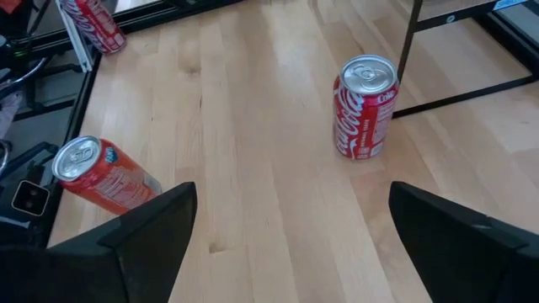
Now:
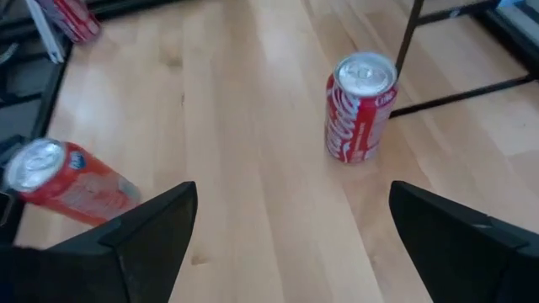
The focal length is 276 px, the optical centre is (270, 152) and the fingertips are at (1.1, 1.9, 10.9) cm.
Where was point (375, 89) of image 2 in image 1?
[377, 88]
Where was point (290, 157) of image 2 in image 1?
[300, 155]
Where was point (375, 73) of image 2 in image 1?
[377, 74]
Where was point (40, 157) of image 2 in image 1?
[80, 152]
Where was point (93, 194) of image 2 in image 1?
[123, 186]
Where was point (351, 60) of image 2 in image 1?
[355, 62]
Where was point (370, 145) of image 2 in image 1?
[375, 141]
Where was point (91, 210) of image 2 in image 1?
[121, 200]
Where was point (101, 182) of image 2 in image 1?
[130, 175]
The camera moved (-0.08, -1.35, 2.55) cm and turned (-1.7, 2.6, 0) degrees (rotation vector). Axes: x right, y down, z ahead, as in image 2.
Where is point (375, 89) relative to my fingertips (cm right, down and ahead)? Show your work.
In image 1: (377, 88)
Lens distortion: small
Without the rotation = (377, 88) rotated by (1.7, -2.6, 0) degrees = (364, 80)
Disparity in x = 364 − 375 = -11 px
Pixels from centre = 364 − 270 = 94 px
Depth = (focal length × move right − pixels from centre × move ahead) / disparity = (276 × (-0.08) − 94 × 2.55) / (-11) = (-22.08 − 239.7) / (-11) = -261.78 / (-11) = 23.8 cm
Right of the camera = (x − centre x) × depth / focal length = (375 − 270) × 23.8 / 276 = 9.1 cm
Down from the camera = (y − centre y) × depth / focal length = (89 − 152) × 23.8 / 276 = -5.4 cm
Offset = (right, down, depth) − fingertips = (9.1, -5.4, 23.8) − (1.1, 1.9, 10.9) = (8.0, -7.3, 12.9) cm
Would closing now pinch that exact spot? no
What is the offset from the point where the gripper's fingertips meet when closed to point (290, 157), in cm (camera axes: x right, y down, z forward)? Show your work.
In image 1: (300, 155)
Lens distortion: small
Without the rotation = (300, 155) rotated by (1.7, -2.6, 0) degrees = (287, 147)
Disparity in y = 147 − 157 = -10 px
Pixels from centre = 147 − 152 = -5 px
Depth = (focal length × move down − pixels from centre × move ahead) / disparity = (276 × (-1.35) − (-5) × 2.55) / (-10) = (-372.6 − (-12.75)) / (-10) = -359.85 / (-10) = 36.0 cm
Right of the camera = (x − centre x) × depth / focal length = (290 − 270) × 36.0 / 276 = 2.6 cm
Down from the camera = (y − centre y) × depth / focal length = (157 − 152) × 36.0 / 276 = 0.7 cm
Offset = (right, down, depth) − fingertips = (2.6, 0.7, 36.0) − (1.1, 1.9, 10.9) = (1.5, -1.2, 25.1) cm
Would closing now pinch that exact spot? no
